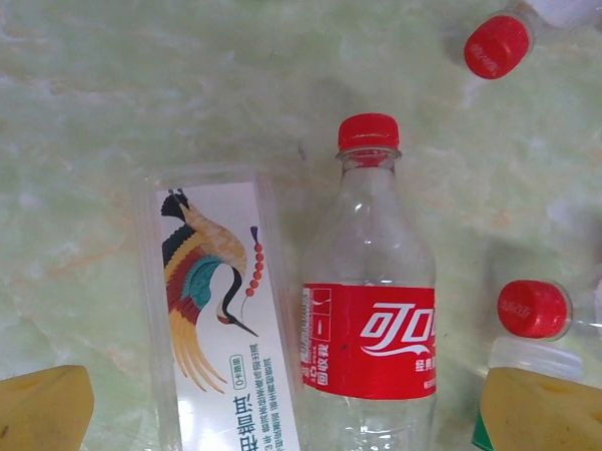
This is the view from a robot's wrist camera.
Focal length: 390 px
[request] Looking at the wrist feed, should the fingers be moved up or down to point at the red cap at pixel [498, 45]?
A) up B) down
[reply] A)
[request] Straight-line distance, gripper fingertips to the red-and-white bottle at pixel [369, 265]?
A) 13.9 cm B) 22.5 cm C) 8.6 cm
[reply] C)
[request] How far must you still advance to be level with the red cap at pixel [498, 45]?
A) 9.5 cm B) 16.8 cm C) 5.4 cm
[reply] B)
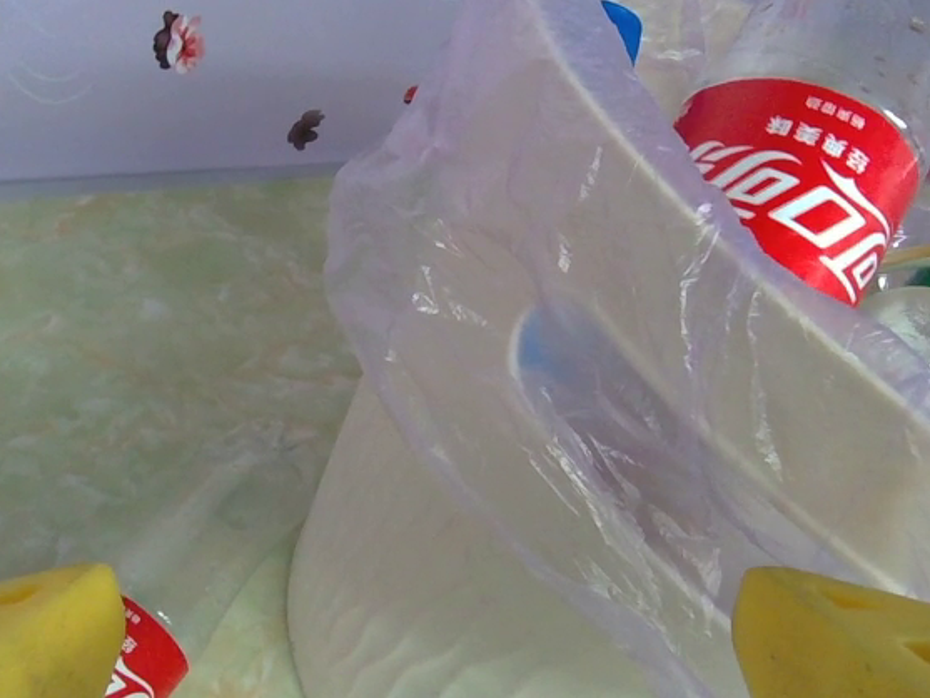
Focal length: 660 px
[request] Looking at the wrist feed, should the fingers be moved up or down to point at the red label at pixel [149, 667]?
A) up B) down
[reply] B)
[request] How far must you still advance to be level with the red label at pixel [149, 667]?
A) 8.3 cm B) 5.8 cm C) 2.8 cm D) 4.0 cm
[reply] A)
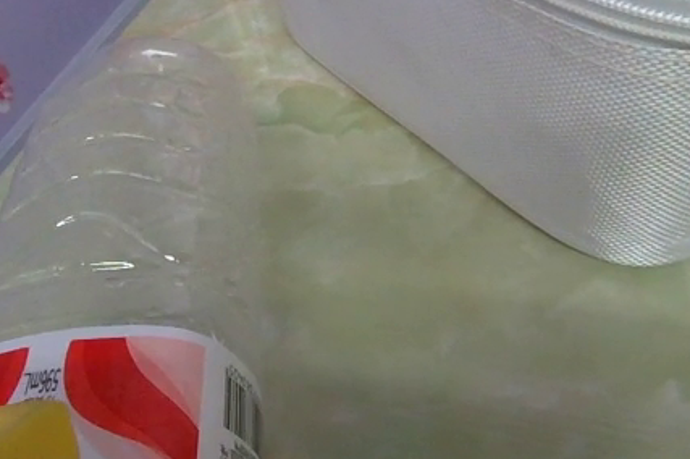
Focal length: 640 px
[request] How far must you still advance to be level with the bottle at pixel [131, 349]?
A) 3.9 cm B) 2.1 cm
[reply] B)
